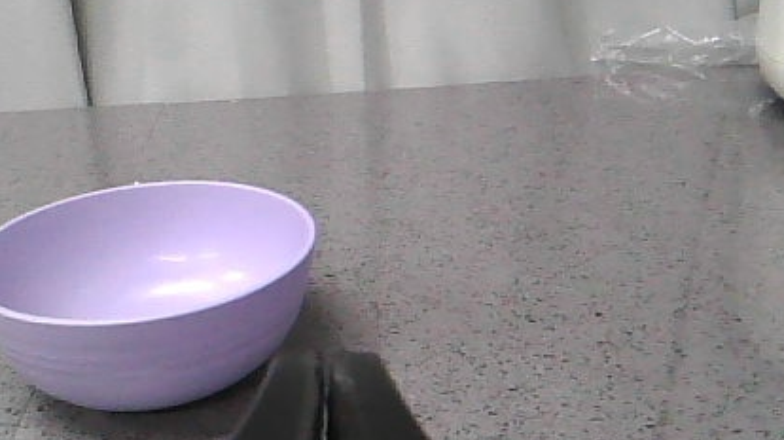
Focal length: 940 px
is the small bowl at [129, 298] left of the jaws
yes
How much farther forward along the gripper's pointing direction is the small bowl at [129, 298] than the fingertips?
10.4 in
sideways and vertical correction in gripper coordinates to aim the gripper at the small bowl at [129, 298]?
left 3.2 in; down 4.7 in
